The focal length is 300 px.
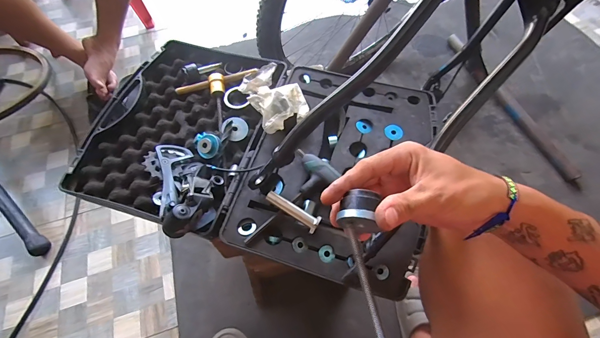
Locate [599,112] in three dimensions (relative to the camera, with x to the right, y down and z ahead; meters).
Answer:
(1.031, -0.193, 1.019)

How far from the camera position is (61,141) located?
1.046m

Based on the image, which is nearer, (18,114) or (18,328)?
(18,328)

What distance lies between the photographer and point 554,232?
256mm

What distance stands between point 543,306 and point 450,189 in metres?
0.209

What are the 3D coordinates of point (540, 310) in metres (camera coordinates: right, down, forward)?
(0.262, 0.154, 0.323)

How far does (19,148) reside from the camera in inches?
39.91

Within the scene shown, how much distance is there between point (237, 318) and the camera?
0.750 metres

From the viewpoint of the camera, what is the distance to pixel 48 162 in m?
0.998

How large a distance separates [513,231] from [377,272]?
0.528 ft

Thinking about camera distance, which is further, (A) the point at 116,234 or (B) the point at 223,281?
(A) the point at 116,234

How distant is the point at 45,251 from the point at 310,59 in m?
1.058

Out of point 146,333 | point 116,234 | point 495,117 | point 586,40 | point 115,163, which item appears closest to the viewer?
point 115,163

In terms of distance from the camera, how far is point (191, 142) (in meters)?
0.480

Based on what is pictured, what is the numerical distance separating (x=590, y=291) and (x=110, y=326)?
947 mm

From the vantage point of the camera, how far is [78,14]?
141.7 centimetres

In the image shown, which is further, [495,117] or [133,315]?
[495,117]

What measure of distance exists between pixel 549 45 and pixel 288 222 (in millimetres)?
1422

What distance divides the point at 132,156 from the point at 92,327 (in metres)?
0.583

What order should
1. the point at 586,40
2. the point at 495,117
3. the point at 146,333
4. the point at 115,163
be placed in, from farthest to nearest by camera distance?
1. the point at 586,40
2. the point at 495,117
3. the point at 146,333
4. the point at 115,163

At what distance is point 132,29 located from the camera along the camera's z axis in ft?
4.223

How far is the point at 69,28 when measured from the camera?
4.449ft

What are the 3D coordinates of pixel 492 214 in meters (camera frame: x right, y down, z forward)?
(0.164, 0.039, 0.252)
